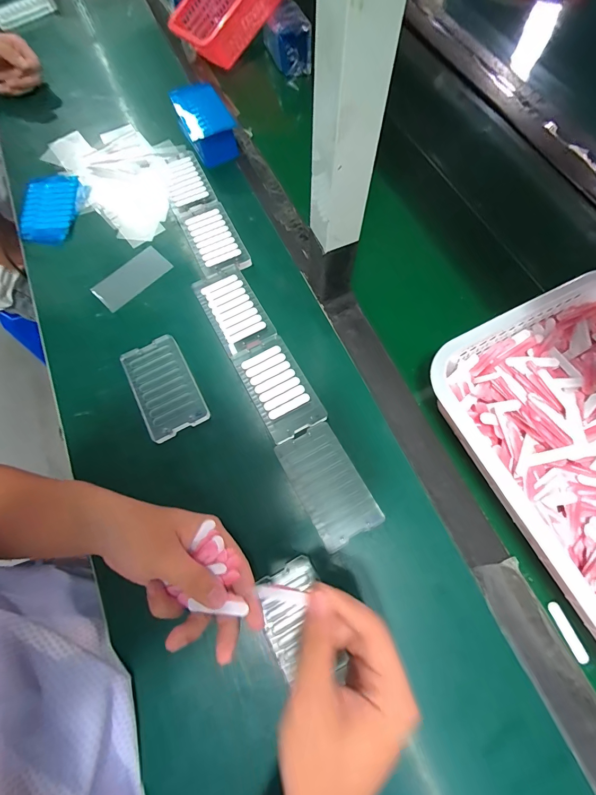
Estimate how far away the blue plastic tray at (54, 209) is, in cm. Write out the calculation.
Edge pixels: (52, 175), (52, 245)
Actual span ≈ 10.4 cm
Span in the image = 245 - 175 = 70 px
Focal length ≈ 350 px
Distance from the camera = focal length * actual span / span in the image = 350 * 10.4 / 70 = 52.0 cm
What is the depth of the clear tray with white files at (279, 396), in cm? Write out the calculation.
Edge pixels: (257, 344), (302, 431)
Actual span ≈ 11.4 cm
Span in the image = sqrt((302 - 257)^2 + (431 - 344)^2) = 98 px
Distance from the camera = focal length * actual span / span in the image = 350 * 11.4 / 98 = 40.7 cm
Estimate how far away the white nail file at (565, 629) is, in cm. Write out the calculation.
Edge pixels: (550, 602), (587, 664)
Actual span ≈ 6.9 cm
Span in the image = sqrt((587 - 550)^2 + (664 - 602)^2) = 72 px
Distance from the camera = focal length * actual span / span in the image = 350 * 6.9 / 72 = 33.5 cm
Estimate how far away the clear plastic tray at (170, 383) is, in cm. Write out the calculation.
Edge pixels: (134, 348), (175, 437)
Actual span ≈ 11.5 cm
Span in the image = sqrt((175 - 134)^2 + (437 - 348)^2) = 98 px
Distance from the camera = focal length * actual span / span in the image = 350 * 11.5 / 98 = 41.1 cm
